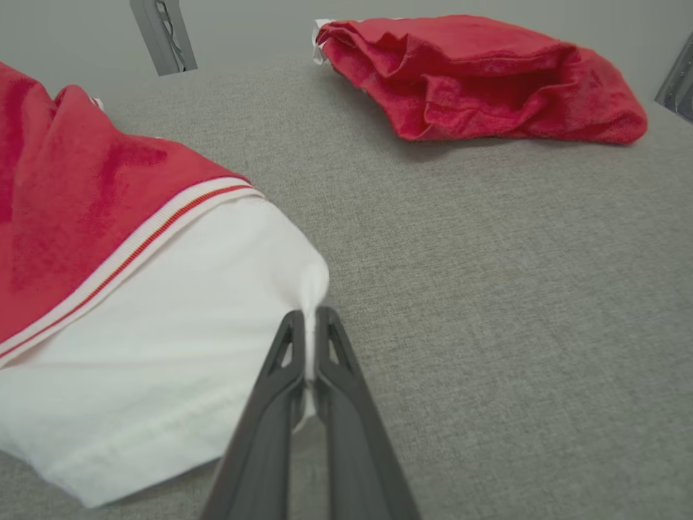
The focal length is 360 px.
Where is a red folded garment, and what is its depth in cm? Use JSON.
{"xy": [478, 79], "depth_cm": 18.2}
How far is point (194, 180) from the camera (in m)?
0.160
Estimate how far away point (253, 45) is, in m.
0.582
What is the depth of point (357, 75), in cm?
20.6
